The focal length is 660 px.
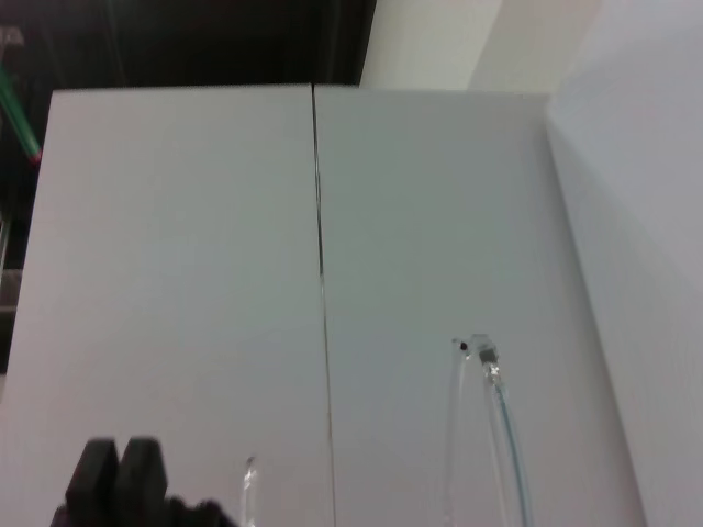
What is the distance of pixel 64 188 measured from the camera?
920 millimetres

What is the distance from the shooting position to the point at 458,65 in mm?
1625

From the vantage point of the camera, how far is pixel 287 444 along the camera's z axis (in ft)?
2.594

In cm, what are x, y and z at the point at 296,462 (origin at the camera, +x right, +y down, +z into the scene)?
(-7.4, 23.2, 78.2)

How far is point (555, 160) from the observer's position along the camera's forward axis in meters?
1.038

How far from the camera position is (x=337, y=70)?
287.2cm

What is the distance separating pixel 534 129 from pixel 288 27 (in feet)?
8.038

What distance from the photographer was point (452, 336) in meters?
0.873

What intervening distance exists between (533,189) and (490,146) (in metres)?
0.098

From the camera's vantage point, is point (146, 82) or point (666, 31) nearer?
point (666, 31)

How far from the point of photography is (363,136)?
1.021 m

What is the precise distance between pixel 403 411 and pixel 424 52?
53.17 inches

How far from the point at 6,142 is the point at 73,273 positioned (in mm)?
3187

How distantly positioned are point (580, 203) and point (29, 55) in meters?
3.413

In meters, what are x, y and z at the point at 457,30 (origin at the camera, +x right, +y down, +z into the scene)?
(0.238, -0.569, 1.619)

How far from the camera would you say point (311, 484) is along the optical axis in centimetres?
77.3

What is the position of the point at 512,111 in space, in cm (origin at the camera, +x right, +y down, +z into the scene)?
(24.9, -25.0, 108.6)

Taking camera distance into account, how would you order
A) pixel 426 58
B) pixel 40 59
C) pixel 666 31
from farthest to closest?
pixel 40 59, pixel 426 58, pixel 666 31

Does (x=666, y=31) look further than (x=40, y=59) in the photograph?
No

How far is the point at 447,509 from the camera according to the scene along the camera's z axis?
77.8cm

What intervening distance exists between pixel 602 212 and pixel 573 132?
151 millimetres

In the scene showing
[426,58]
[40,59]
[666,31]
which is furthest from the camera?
[40,59]

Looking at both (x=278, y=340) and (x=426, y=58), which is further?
(x=426, y=58)
